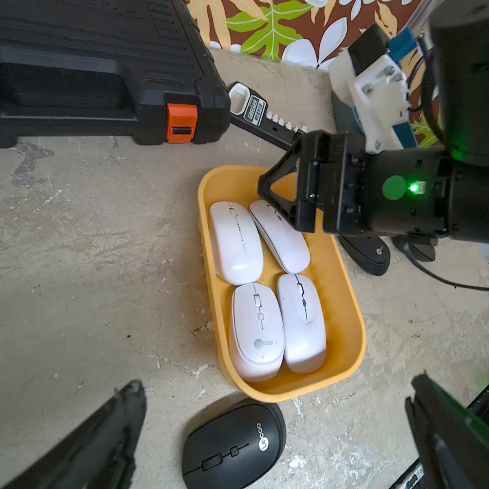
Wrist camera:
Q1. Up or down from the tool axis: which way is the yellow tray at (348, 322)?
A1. down

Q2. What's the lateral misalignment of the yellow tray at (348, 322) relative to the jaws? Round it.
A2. right: 7 cm

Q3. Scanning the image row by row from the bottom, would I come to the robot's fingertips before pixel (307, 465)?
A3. no

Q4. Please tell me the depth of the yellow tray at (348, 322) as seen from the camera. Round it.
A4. approx. 31 cm

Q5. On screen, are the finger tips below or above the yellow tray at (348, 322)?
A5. below

